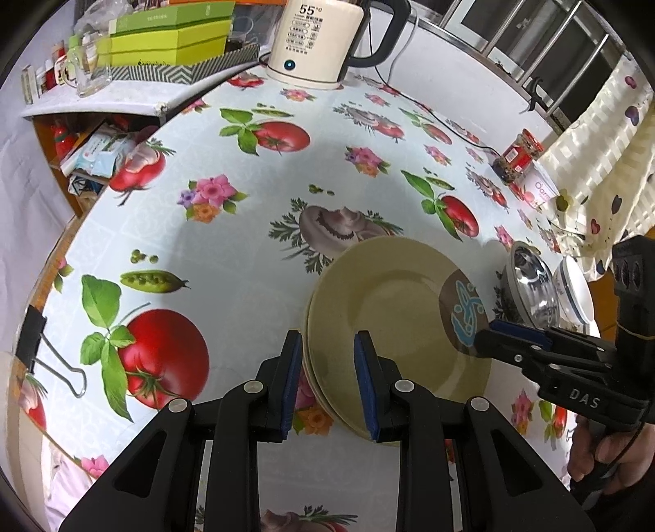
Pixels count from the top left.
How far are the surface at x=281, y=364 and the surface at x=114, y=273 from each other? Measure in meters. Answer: Approximately 0.152 m.
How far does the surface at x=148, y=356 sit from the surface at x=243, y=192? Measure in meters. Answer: Approximately 0.152 m.
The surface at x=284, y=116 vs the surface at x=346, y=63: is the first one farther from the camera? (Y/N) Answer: N.
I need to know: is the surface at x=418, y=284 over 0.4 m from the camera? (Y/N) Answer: N.
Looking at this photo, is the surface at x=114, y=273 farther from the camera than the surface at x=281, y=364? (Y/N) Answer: Y.
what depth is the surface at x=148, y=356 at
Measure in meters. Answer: Approximately 0.128 m.
